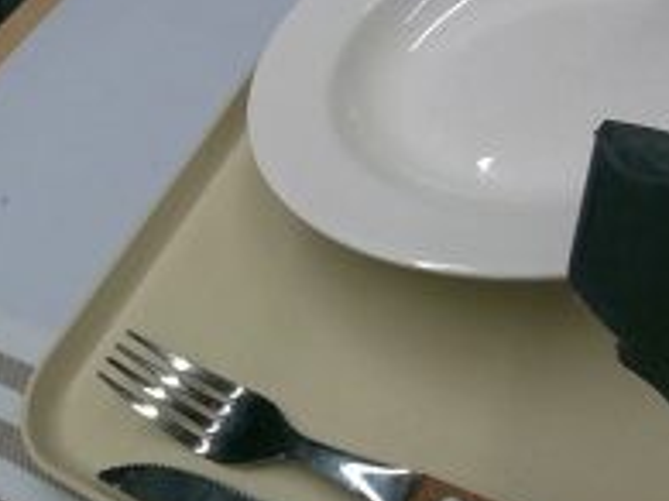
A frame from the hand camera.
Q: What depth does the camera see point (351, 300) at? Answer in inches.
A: 9.7 inches.
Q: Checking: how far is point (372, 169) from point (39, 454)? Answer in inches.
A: 5.5 inches.
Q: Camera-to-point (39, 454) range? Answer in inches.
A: 9.1 inches.
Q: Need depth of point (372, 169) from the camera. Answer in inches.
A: 9.8 inches.
